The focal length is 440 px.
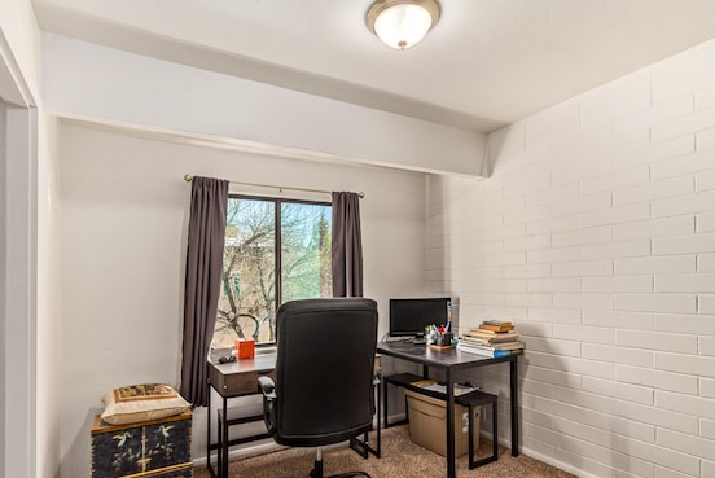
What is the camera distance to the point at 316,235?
3.94 metres

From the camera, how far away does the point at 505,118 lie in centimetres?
346

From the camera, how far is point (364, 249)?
162 inches

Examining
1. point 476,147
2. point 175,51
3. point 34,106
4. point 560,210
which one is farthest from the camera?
point 476,147

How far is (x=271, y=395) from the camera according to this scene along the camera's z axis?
2397 mm

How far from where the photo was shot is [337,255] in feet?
12.6

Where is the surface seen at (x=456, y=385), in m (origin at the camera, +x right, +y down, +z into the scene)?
(0.80, 1.18, 3.54)

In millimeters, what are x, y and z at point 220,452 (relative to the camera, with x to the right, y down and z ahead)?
(-923, 1445, 2967)

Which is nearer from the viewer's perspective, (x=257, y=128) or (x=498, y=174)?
(x=257, y=128)

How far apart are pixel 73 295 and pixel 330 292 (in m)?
1.93

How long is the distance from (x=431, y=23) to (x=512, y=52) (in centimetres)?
60

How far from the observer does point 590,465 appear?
286 cm

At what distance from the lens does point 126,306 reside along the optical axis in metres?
3.07

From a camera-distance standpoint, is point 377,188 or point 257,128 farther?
point 377,188

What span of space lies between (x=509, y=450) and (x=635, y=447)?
0.98 metres

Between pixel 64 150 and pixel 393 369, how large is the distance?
3.13 m

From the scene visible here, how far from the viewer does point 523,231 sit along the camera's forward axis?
3403mm

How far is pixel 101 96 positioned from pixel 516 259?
2943 mm

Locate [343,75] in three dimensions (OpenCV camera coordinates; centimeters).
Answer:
(-8, -98, 271)

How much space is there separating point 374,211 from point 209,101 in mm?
1972

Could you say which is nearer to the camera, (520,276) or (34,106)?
(34,106)

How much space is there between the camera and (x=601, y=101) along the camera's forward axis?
2907 millimetres

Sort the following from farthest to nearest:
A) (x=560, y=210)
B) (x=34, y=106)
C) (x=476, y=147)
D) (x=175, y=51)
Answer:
(x=476, y=147) > (x=560, y=210) > (x=175, y=51) > (x=34, y=106)
